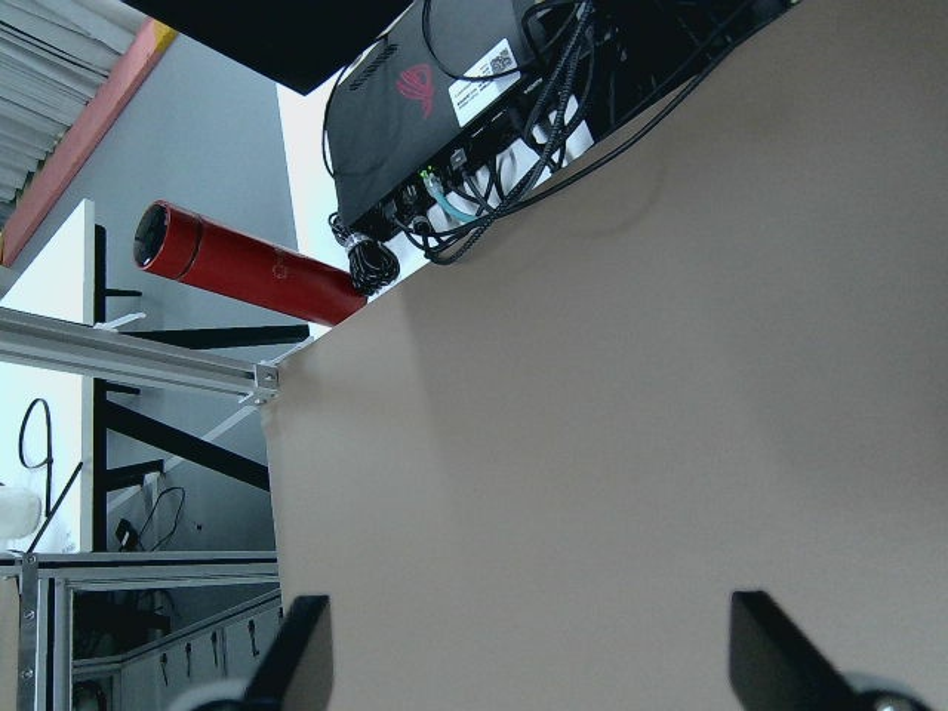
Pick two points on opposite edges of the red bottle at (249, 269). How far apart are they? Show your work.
Real size ≈ 5.8 cm
Edge pixels: (238, 299), (261, 240)
Apparent size = √((261 − 238)² + (299 − 240)²) = 63 px
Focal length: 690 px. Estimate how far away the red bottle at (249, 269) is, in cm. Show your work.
Distance = focal length × real size ÷ apparent size = 690 × 5.8 ÷ 63 = 63.5 cm
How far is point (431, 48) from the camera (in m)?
0.603
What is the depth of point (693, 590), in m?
0.394
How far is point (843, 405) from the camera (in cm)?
36.0
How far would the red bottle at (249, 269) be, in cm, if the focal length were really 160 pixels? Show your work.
Distance = focal length × real size ÷ apparent size = 160 × 5.8 ÷ 63 = 14.7 cm
